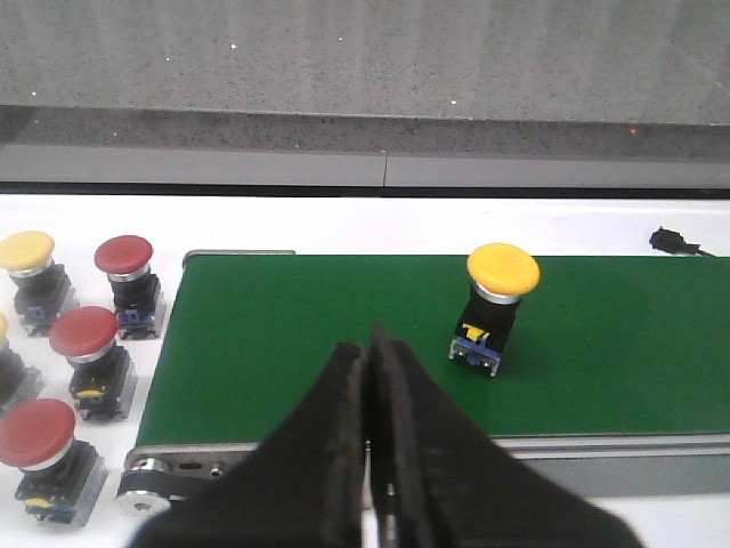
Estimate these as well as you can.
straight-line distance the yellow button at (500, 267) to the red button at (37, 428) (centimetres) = 26.0
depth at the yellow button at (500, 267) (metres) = 0.308
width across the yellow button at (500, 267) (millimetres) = 38
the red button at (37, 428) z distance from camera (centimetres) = 29.4
